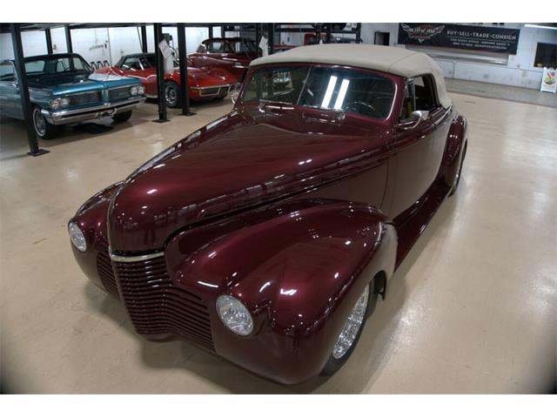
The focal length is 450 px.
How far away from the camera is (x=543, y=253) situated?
12.8 ft

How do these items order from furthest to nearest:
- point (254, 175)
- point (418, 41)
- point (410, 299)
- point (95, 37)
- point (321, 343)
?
point (418, 41), point (95, 37), point (410, 299), point (254, 175), point (321, 343)

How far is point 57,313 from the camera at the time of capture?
301cm

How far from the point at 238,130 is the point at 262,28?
11468mm

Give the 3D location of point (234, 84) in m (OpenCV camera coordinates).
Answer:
(-1.02, -2.91, 10.41)

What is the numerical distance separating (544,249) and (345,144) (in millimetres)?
2389

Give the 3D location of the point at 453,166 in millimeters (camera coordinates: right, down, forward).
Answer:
(1799, -433, 4582)

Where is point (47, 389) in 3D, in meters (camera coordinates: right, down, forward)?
(-1.24, 0.97, 2.40)

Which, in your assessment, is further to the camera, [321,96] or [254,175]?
[321,96]

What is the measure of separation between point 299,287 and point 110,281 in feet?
4.19

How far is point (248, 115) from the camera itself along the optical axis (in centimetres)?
340

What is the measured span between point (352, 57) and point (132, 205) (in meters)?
2.03

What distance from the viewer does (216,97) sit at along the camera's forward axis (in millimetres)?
10875

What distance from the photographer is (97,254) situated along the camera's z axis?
8.72ft

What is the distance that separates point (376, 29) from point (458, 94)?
23.1 ft

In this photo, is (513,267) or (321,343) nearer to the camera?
(321,343)

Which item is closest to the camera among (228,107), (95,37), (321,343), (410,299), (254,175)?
(321,343)

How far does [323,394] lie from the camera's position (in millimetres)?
2373

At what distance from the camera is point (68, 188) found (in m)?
5.20

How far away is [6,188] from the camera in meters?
5.21

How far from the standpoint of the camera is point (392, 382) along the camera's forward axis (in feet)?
8.04

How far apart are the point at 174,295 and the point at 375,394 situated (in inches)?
46.6

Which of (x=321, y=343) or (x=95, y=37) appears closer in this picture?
(x=321, y=343)
